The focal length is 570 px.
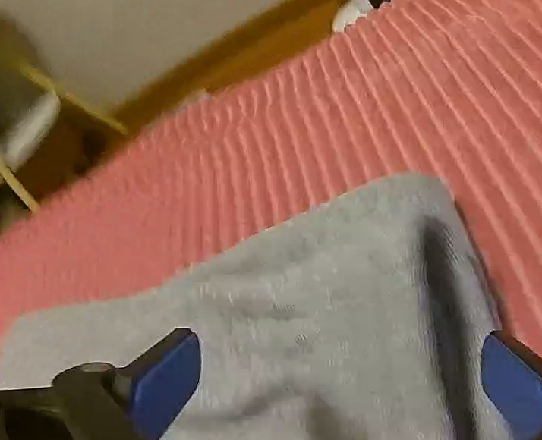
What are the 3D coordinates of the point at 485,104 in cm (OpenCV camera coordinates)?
(13.3, -7.3, 33.2)

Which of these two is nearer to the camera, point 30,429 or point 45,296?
point 30,429

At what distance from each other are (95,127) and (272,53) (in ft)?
2.38

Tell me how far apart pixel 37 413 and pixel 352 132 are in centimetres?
33.8

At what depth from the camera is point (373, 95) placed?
40.6cm

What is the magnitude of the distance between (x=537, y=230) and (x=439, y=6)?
0.25 metres

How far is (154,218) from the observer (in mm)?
477

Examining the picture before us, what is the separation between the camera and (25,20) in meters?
1.78

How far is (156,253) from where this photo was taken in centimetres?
44.4

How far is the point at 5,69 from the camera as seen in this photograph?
1.86 m

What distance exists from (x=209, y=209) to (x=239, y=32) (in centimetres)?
157.5

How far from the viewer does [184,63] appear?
1.95 m

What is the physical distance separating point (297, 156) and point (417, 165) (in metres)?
0.10

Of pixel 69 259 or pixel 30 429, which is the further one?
pixel 69 259

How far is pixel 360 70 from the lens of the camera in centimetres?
43.6

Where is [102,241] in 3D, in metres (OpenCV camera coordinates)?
(-0.156, 0.020, 0.508)

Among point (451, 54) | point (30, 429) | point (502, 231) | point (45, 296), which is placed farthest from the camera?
point (45, 296)

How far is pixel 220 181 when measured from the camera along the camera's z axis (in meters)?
0.45

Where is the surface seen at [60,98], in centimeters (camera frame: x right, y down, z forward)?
(-73.9, -41.5, 185.0)

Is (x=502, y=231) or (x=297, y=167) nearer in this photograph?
(x=502, y=231)

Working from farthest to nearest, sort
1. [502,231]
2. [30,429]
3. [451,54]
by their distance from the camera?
[451,54], [502,231], [30,429]

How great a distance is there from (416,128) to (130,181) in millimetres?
300

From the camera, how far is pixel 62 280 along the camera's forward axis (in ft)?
1.69
